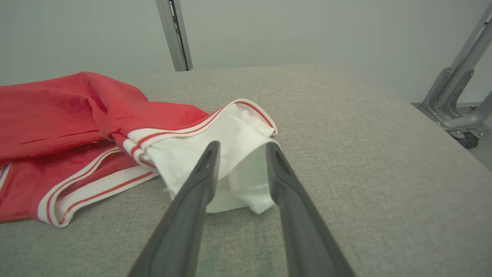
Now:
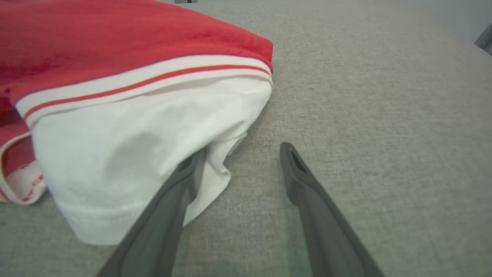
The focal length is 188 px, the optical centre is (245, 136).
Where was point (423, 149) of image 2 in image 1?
[321, 184]
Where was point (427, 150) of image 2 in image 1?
[323, 184]
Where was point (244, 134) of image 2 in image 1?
moved
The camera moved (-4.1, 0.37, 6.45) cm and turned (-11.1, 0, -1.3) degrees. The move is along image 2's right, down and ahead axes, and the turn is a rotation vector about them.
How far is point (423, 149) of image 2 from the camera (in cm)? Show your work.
Match in image 1: (321, 184)
Lens distortion: too large to triangulate
Estimated depth ≈ 11.1 cm
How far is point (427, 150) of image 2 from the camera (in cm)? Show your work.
Match in image 1: (323, 184)
Lens distortion: too large to triangulate
Estimated depth ≈ 11.1 cm
